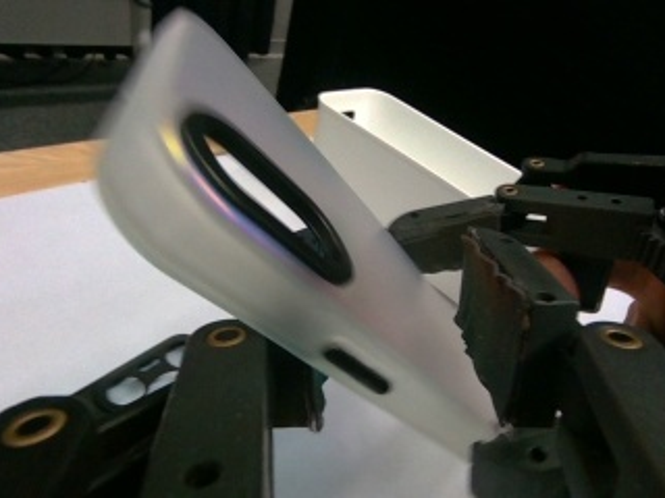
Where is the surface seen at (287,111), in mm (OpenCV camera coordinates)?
(-155, -488, 1596)

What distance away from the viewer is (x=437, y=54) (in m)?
1.06

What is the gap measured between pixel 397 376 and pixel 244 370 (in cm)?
3.8

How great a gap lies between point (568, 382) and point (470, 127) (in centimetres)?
107.1

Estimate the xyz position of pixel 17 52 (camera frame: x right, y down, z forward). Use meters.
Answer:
(-1.226, -0.768, 1.803)

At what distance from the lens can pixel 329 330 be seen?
0.08 meters

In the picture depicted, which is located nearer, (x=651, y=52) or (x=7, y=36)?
(x=651, y=52)

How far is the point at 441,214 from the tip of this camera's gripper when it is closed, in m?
0.05

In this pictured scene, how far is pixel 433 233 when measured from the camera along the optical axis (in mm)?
148

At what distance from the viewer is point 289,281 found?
7.5cm

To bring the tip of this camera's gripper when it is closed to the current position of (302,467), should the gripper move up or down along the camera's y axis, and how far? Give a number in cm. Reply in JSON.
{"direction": "down", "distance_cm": 11.0}

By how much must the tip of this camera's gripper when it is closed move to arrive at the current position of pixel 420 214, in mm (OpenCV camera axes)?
(15, -19, 43)

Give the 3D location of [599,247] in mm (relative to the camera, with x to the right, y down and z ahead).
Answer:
(86, 0, 139)

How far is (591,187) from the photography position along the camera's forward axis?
0.16 meters

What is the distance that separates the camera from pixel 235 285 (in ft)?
0.24

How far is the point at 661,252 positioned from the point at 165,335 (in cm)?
26.0

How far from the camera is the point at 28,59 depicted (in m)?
1.85

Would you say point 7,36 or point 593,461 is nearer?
point 593,461

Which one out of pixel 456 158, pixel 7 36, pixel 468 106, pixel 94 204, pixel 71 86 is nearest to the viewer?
pixel 94 204

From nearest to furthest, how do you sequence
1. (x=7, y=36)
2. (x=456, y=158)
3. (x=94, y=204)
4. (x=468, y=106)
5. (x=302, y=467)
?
(x=302, y=467)
(x=94, y=204)
(x=456, y=158)
(x=468, y=106)
(x=7, y=36)

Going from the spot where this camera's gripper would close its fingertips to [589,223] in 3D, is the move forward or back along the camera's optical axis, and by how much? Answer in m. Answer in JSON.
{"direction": "forward", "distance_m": 0.026}

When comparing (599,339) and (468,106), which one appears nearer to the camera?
(599,339)

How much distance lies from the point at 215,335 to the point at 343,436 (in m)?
0.21

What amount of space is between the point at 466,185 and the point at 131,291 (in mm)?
299

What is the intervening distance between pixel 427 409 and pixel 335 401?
18.6 cm

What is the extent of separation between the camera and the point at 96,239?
33.3 centimetres

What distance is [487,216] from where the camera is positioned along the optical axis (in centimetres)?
14.6
